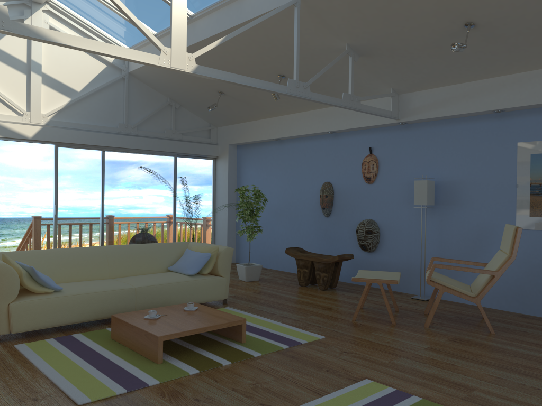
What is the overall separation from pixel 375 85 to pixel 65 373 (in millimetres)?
4679

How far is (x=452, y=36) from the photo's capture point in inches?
184

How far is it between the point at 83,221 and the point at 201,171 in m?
2.36

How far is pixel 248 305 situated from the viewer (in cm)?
527

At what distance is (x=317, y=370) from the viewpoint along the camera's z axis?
129 inches

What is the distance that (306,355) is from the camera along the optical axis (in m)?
3.59

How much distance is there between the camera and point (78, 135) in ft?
23.4

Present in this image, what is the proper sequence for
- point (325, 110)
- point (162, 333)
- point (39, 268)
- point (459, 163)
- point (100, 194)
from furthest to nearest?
1. point (100, 194)
2. point (325, 110)
3. point (459, 163)
4. point (39, 268)
5. point (162, 333)

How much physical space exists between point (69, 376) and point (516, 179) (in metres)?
4.69

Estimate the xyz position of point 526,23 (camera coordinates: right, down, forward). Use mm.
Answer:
(2302, -1617, 4223)

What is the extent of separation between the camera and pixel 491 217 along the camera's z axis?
17.4 ft

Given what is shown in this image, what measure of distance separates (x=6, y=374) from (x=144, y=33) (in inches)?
104

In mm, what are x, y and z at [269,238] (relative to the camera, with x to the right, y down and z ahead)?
(-23, 615, 8086)

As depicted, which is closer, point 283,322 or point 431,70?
point 283,322

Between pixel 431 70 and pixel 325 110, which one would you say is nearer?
pixel 431 70

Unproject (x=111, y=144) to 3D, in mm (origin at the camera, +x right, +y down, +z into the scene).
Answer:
(-2536, -933, 7484)

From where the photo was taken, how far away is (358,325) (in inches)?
176

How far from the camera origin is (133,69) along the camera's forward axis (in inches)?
298

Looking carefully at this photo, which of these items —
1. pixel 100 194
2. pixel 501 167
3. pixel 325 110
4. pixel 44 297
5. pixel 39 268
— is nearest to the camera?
pixel 44 297

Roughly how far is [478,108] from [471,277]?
194 cm

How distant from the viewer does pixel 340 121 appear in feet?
21.9

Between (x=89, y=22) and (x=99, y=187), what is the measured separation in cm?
252

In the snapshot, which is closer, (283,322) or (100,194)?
(283,322)
